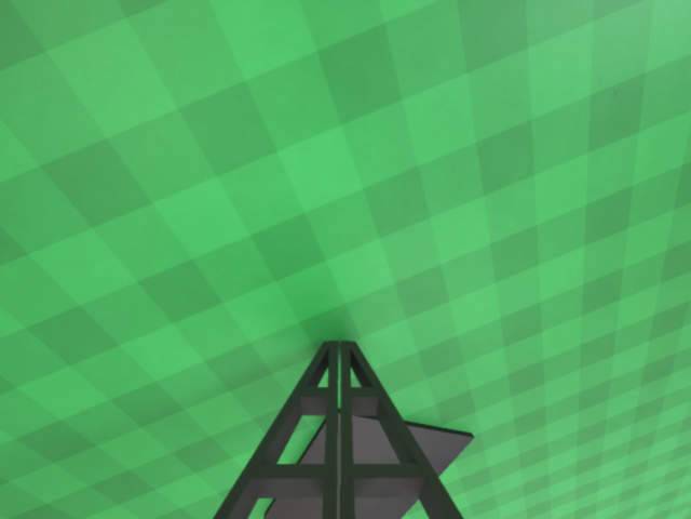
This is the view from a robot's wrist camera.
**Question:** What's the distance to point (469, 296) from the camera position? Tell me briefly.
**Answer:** Somewhere near 9.9 centimeters.

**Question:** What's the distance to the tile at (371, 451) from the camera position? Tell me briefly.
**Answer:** Somewhere near 12.3 centimeters.

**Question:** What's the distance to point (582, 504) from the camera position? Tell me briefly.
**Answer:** Somewhere near 18.9 centimeters.

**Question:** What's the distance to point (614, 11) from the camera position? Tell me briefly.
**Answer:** Somewhere near 6.9 centimeters.

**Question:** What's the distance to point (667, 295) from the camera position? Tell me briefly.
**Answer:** Somewhere near 11.6 centimeters.

